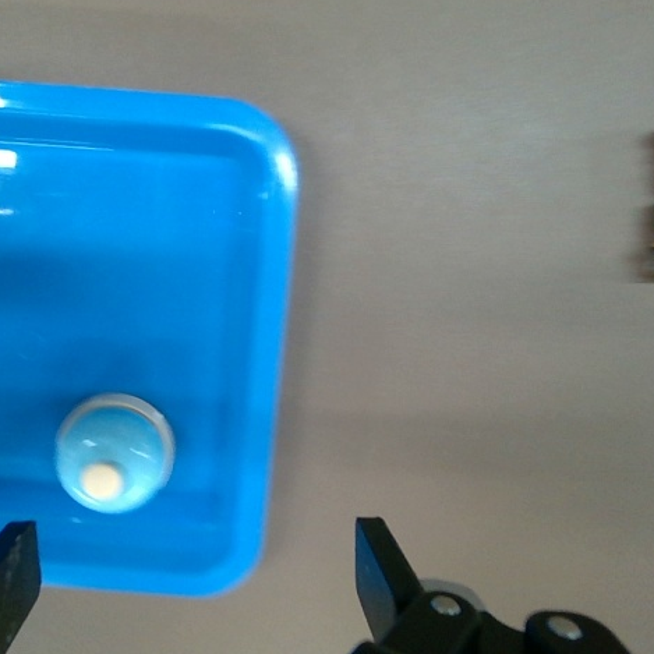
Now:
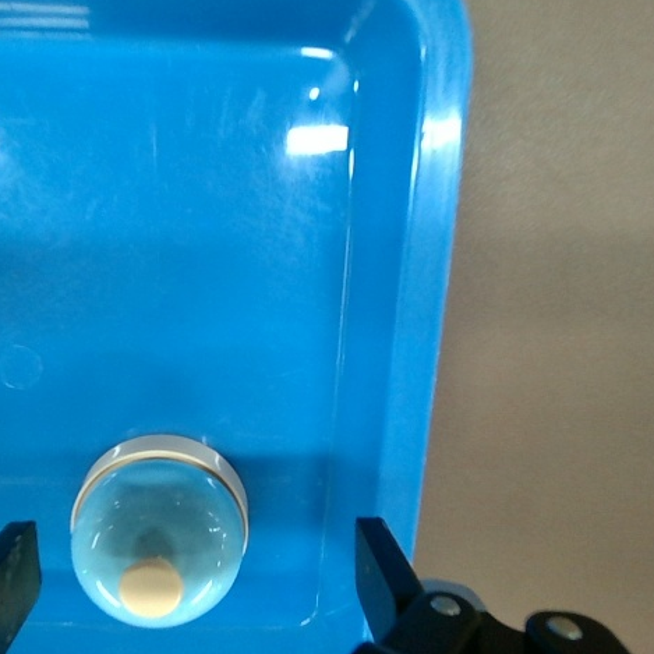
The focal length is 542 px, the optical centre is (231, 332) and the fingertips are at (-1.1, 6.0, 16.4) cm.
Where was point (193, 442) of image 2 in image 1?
[137, 399]
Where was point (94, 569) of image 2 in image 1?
[68, 471]
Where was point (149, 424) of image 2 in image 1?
[111, 385]
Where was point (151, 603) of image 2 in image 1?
[102, 492]
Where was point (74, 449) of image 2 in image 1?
[60, 398]
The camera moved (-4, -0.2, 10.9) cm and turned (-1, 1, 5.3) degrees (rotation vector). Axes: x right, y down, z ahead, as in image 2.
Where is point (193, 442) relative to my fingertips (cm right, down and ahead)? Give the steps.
In image 1: (137, 399)
Lens distortion: small
Without the rotation = (137, 399) rotated by (1, -1, -5.3) degrees = (134, 398)
Disparity in x = 134 - 193 = -59 px
Pixels from centre = 134 - 231 = -97 px
Depth = (focal length × move right - pixels from centre × move ahead) / disparity = (542 × (-4) - (-97) × 10.9) / (-59) = (-2168 - (-1057.3)) / (-59) = -1110.7 / (-59) = 18.8 cm
Right of the camera = (x - centre x) × depth / focal length = (193 - 231) × 18.8 / 542 = -1.3 cm
Down from the camera = (y - centre y) × depth / focal length = (442 - 332) × 18.8 / 542 = 3.8 cm
Offset = (right, down, depth) - fingertips = (-1.3, 3.8, 18.8) - (-1.1, 6.0, 16.4) = (-0.2, -2.2, 2.4) cm
Would the fingertips close on that exact spot? no
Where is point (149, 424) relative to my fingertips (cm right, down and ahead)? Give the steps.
In image 1: (111, 385)
Lens distortion: small
Without the rotation = (111, 385) rotated by (1, -1, -5.3) degrees = (106, 387)
Disparity in x = 106 - 149 = -43 px
Pixels from centre = 106 - 231 = -125 px
Depth = (focal length × move right - pixels from centre × move ahead) / disparity = (542 × (-4) - (-125) × 10.9) / (-43) = (-2168 - (-1362.5)) / (-43) = -805.5 / (-43) = 18.7 cm
Right of the camera = (x - centre x) × depth / focal length = (149 - 231) × 18.7 / 542 = -2.8 cm
Down from the camera = (y - centre y) × depth / focal length = (424 - 332) × 18.7 / 542 = 3.2 cm
Offset = (right, down, depth) - fingertips = (-2.8, 3.2, 18.7) - (-1.1, 6.0, 16.4) = (-1.7, -2.8, 2.3) cm
Would the fingertips close on that exact spot? no
